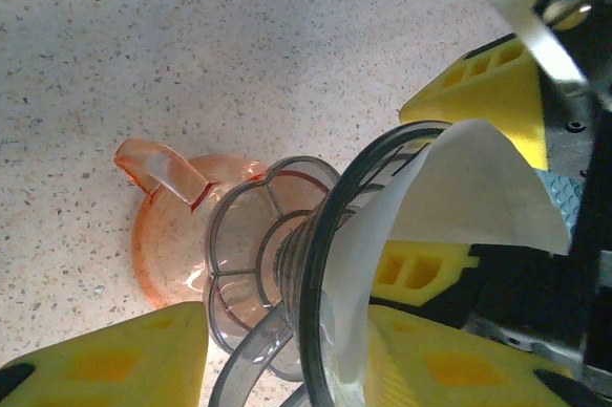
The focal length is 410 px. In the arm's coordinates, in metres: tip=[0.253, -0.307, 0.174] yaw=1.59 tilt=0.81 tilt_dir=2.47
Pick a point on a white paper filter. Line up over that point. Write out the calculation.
White paper filter: at (455, 187)
Spot straight below the gripper: (123, 264)
Offset right in the picture ≈ 0.070 m
Offset up in the picture ≈ 0.036 m
Picture right, in the arm's axes = (cos(yaw), sin(yaw)) = (cos(1.59), sin(1.59)) = (-0.019, 1.000)
Picture up, in the arm's axes = (-sin(yaw), cos(yaw)) = (-1.000, -0.019)
Move = offset right · picture right + offset up · picture up = 0.070 · (-0.019, 1.000) + 0.036 · (-1.000, -0.019) = (-0.037, 0.069) m
Goal = tip + move = (0.253, -0.307) + (-0.037, 0.069) = (0.216, -0.238) m
Length of the move = √((-0.037)² + 0.069²) = 0.078 m
Lined up before the move (within 0.02 m)? 0.078 ≥ 0.02, so no
